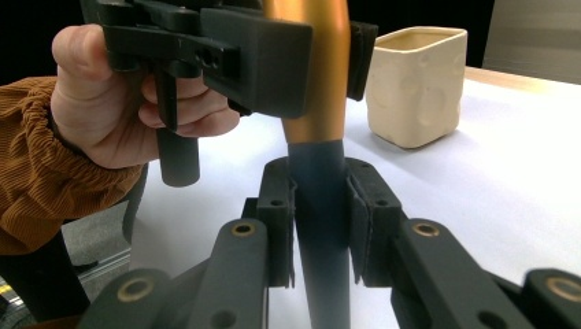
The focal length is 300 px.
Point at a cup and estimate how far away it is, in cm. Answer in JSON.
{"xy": [418, 58], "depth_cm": 26.8}
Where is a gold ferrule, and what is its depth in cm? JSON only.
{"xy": [319, 126], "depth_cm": 7.7}
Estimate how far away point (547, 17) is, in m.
1.166
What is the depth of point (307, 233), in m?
0.085
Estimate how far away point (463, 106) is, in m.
0.381
